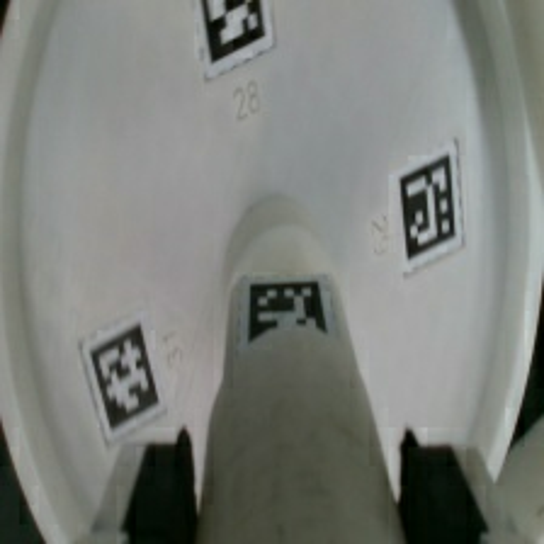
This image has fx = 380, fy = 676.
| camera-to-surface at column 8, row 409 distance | 5.4 inches |
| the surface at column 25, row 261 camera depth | 5.5 inches |
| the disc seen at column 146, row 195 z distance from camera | 5.6 inches |
